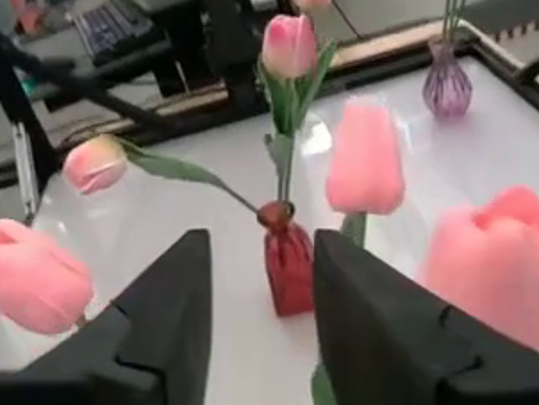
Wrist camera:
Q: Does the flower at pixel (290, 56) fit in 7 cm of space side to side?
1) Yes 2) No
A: 1) Yes
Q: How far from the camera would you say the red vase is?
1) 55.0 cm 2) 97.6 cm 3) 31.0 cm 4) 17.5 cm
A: 1) 55.0 cm
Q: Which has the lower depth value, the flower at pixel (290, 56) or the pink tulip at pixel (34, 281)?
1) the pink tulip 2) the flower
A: 1) the pink tulip
